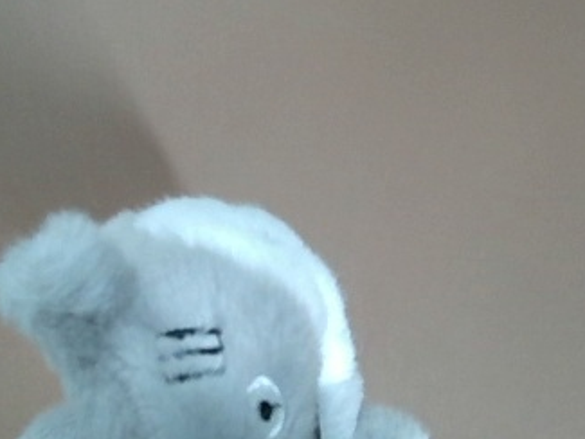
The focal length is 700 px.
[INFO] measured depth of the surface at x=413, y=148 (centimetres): 31.7
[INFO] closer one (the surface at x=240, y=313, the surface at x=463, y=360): surface at x=240, y=313
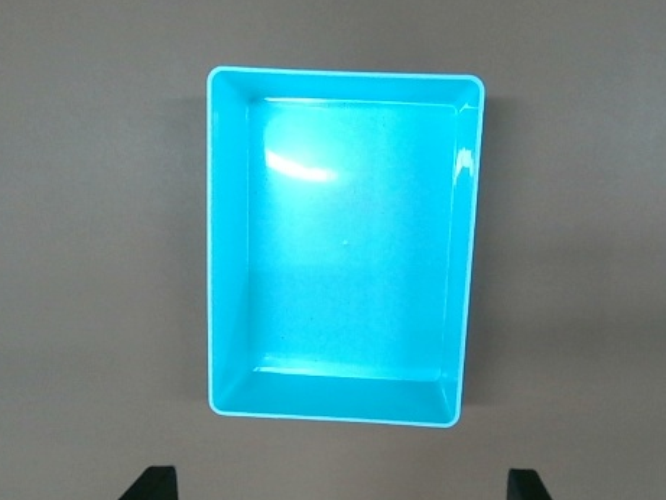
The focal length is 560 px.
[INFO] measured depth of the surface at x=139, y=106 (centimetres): 61.9
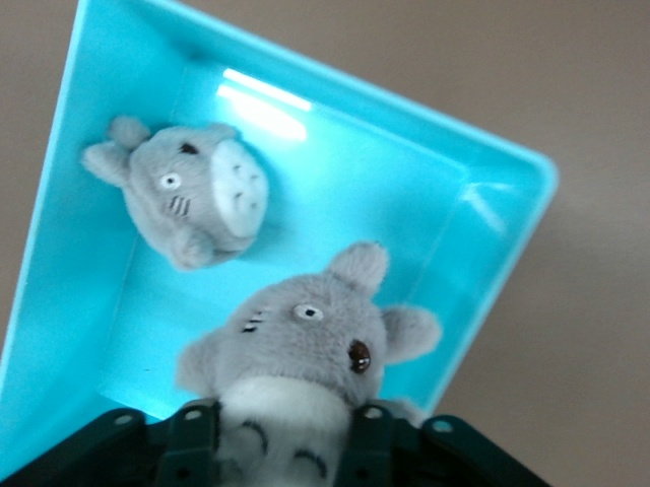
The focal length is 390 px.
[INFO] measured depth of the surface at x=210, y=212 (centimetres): 22.5
